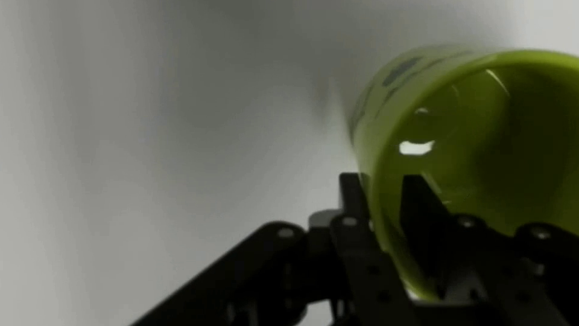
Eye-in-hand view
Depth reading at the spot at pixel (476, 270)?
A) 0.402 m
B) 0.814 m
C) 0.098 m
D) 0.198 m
C
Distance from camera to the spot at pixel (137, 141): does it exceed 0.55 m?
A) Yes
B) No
B
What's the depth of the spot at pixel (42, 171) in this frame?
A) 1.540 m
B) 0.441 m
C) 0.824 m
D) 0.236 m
D
